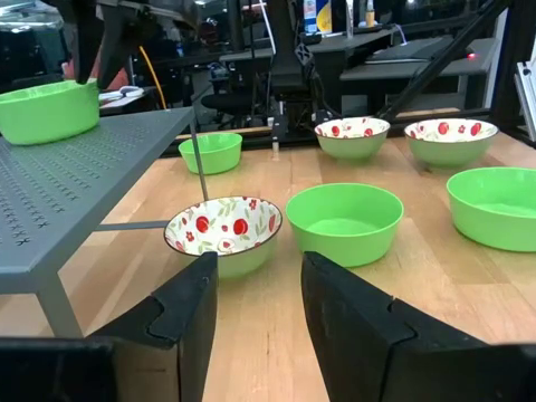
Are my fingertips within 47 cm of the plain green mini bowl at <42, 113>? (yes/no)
yes

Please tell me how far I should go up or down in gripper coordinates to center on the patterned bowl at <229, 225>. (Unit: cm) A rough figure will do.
In the gripper frame, the vertical correction needed to align with the patterned bowl at <229, 225> is 11 cm down.

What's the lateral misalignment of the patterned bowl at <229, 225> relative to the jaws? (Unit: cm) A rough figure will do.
Roughly 1 cm left for the patterned bowl at <229, 225>.

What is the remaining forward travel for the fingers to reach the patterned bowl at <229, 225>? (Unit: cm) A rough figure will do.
Still 30 cm.

